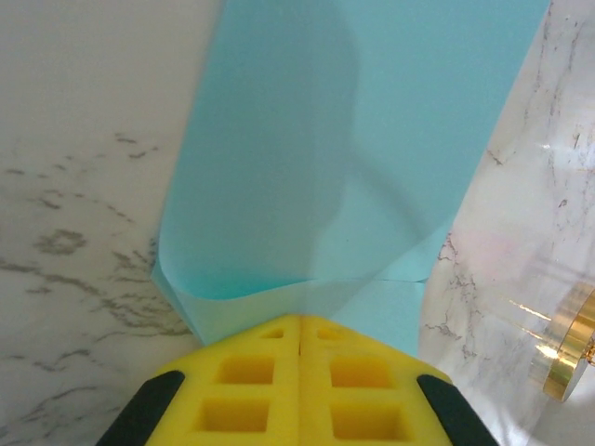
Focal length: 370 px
- How far does pixel (336, 360) lie from the point of view of this shot?
- 0.069 meters
- Depth of pixel (305, 351) from the viewer?
- 0.070 meters
- Compare the depth of pixel (455, 353) and pixel (335, 378); which is closer to the camera?
- pixel (335, 378)
